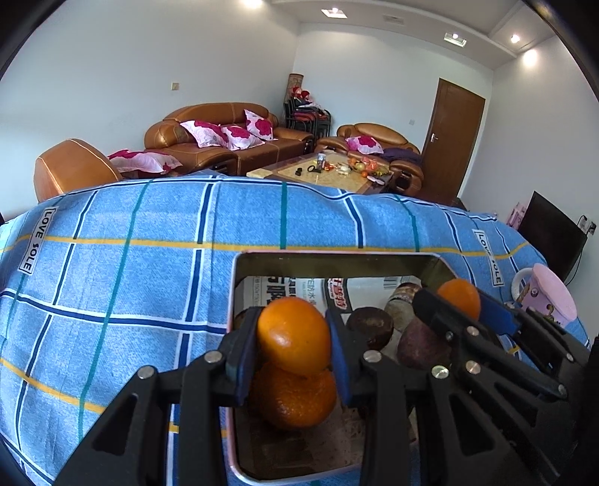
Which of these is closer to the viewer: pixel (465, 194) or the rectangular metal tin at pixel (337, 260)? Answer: The rectangular metal tin at pixel (337, 260).
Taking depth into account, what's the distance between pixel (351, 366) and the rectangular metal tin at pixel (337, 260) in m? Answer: About 0.125 metres.
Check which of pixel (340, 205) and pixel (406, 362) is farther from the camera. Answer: Pixel (340, 205).
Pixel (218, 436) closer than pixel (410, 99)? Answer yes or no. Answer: Yes.
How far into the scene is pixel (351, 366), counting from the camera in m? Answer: About 0.073 metres.
